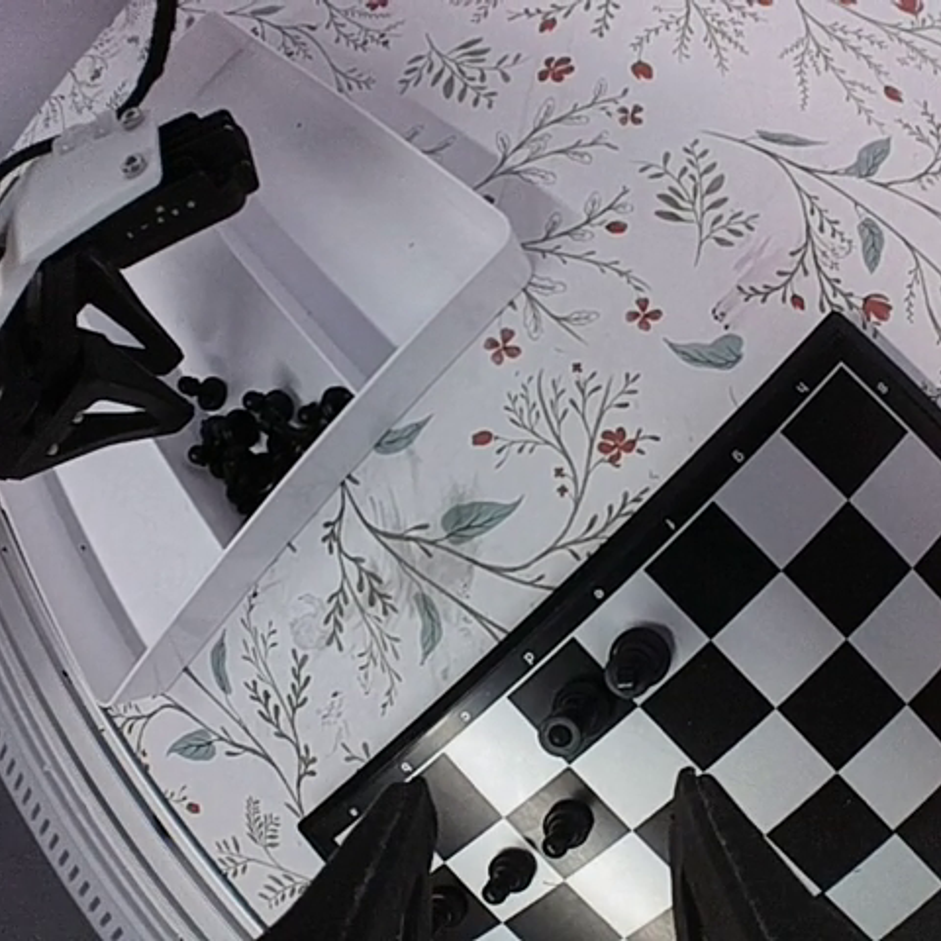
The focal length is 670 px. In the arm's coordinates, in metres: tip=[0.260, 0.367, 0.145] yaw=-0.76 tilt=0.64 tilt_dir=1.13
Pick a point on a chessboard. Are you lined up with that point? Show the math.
Chessboard: at (904, 681)
Spot straight below the gripper: (632, 689)
Gap right in the image ≈ 0.090 m
Gap up in the image ≈ -0.004 m
Image right, in the arm's axes = (cos(yaw), sin(yaw)) = (cos(-0.76), sin(-0.76)) = (0.725, -0.689)
Image up, in the arm's axes = (-sin(yaw), cos(yaw)) = (0.689, 0.725)
Move = gap right × image right + gap up × image up = 0.090 × (0.725, -0.689) + (-0.004) × (0.689, 0.725) = (0.062, -0.065) m
New position = tip + move = (0.260, 0.367) + (0.062, -0.065) = (0.322, 0.302) m
Distance to move = √(0.062² + (-0.065)²) = 0.090 m
Lined up (within 0.02 m)? 0.090 ≥ 0.02, so no
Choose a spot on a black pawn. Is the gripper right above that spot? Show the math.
Black pawn: at (512, 871)
Spot straight below the gripper: (632, 689)
Gap right in the image ≈ -0.041 m
Gap up in the image ≈ -0.067 m
Image right, in the arm's axes = (cos(yaw), sin(yaw)) = (cos(-0.76), sin(-0.76)) = (0.725, -0.689)
Image up, in the arm's axes = (-sin(yaw), cos(yaw)) = (0.689, 0.725)
Move = gap right × image right + gap up × image up = -0.041 × (0.725, -0.689) + (-0.067) × (0.689, 0.725) = (-0.076, -0.020) m
New position = tip + move = (0.260, 0.367) + (-0.076, -0.020) = (0.184, 0.347) m
Distance to move = √((-0.076)² + (-0.020)²) = 0.079 m
Lined up (within 0.02 m)? 0.079 ≥ 0.02, so no
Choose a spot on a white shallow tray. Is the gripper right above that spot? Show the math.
White shallow tray: at (365, 265)
Spot straight below the gripper: (632, 689)
Gap right in the image ≈ -0.105 m
Gap up in the image ≈ 0.167 m
Image right, in the arm's axes = (cos(yaw), sin(yaw)) = (cos(-0.76), sin(-0.76)) = (0.725, -0.689)
Image up, in the arm's axes = (-sin(yaw), cos(yaw)) = (0.689, 0.725)
Move = gap right × image right + gap up × image up = -0.105 × (0.725, -0.689) + 0.167 × (0.689, 0.725) = (0.039, 0.193) m
New position = tip + move = (0.260, 0.367) + (0.039, 0.193) = (0.299, 0.560) m
Distance to move = √(0.039² + 0.193²) = 0.197 m
Lined up (within 0.02 m)? 0.197 ≥ 0.02, so no
